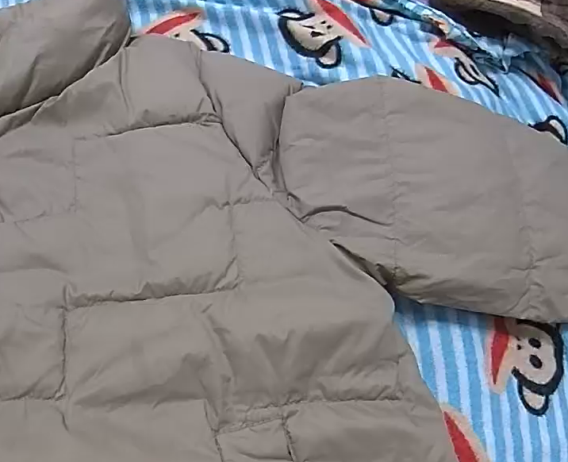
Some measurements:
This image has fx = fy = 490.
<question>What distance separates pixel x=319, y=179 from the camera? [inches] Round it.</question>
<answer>12 in</answer>
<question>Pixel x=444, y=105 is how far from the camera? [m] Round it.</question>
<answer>0.35 m</answer>
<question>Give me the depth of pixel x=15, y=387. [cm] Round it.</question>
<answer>22 cm</answer>
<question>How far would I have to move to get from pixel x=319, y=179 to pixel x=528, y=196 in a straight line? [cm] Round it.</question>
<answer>16 cm</answer>
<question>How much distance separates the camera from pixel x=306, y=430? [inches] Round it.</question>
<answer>9 in</answer>
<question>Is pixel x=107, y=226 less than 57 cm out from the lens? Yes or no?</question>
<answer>yes</answer>
